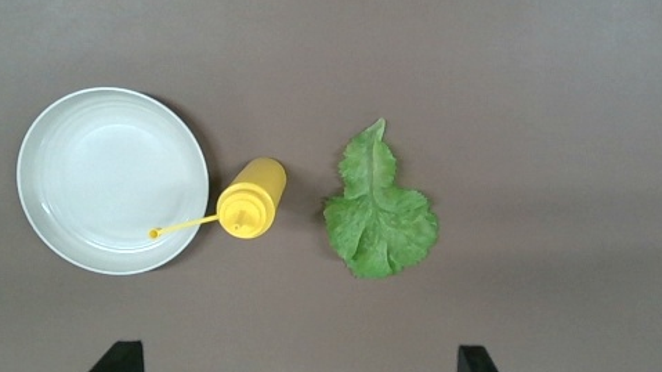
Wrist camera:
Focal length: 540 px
Q: The yellow squeeze bottle located at [249, 201] is not as close as the lettuce leaf to which side edge of the photo, right or left?
A: Right
Q: If the lettuce leaf shifted slightly right in the frame, would the horizontal distance between the lettuce leaf and the yellow squeeze bottle located at [249, 201] shrink?
A: No
